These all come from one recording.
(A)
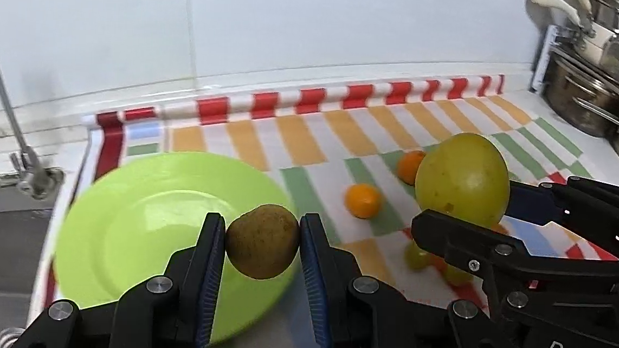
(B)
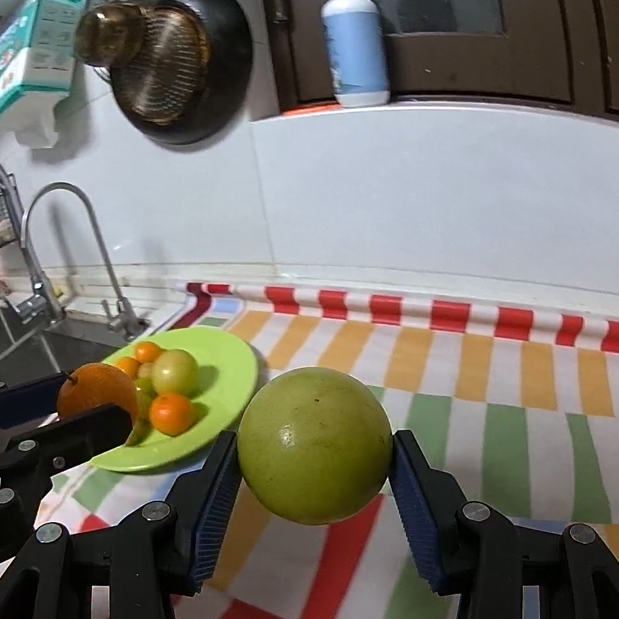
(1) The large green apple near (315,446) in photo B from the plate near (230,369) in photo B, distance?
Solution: ~307 mm
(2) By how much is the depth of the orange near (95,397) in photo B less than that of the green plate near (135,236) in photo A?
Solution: 144 mm
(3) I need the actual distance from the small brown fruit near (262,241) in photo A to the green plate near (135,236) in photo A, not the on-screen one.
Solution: ~217 mm
